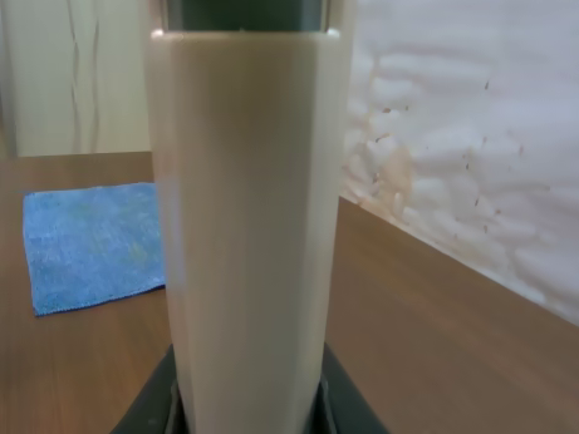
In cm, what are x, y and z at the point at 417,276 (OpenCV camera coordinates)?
(15.1, 7.1, 50.6)

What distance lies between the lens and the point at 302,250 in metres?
0.06

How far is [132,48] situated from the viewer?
122.9cm

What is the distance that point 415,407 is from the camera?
1.044 ft

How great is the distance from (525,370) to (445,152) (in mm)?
290

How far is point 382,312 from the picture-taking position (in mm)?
424

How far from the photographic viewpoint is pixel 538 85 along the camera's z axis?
1.556ft

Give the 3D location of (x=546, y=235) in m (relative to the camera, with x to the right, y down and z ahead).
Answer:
(0.278, 0.020, 0.475)

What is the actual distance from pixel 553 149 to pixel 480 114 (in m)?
0.09

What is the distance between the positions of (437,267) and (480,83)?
9.06 inches

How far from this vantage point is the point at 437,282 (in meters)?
0.50

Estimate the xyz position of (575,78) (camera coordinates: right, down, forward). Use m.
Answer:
(0.287, -0.140, 0.447)

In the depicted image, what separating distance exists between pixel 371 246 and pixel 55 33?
3.627ft

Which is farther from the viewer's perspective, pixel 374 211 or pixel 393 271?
pixel 374 211

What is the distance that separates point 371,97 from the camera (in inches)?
25.94

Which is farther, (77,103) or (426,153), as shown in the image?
(77,103)

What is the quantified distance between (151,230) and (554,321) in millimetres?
463

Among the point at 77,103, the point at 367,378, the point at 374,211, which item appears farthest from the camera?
the point at 77,103

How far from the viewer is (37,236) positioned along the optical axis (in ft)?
1.50

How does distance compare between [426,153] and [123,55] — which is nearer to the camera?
[426,153]

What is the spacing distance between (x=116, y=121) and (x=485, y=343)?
1231mm

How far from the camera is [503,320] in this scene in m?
0.44

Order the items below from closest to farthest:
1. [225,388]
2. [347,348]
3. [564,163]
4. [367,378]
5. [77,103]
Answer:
[225,388]
[367,378]
[347,348]
[564,163]
[77,103]
